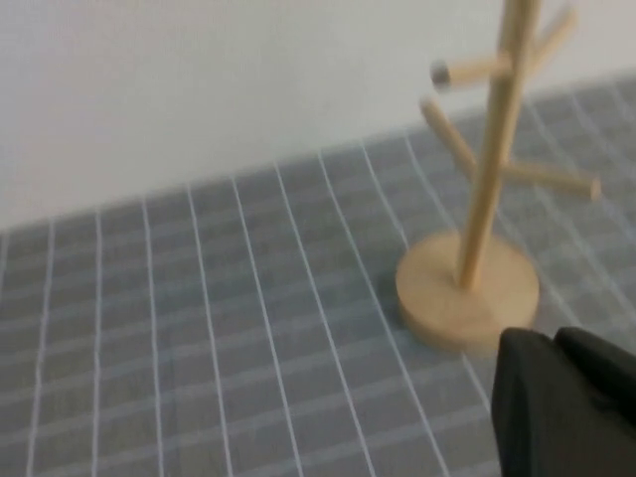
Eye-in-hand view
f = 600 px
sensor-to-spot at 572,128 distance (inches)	28
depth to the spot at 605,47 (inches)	29
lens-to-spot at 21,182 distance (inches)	25
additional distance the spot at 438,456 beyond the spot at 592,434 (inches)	15
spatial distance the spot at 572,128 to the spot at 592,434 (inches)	27
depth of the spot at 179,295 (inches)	24
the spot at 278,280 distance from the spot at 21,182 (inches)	11
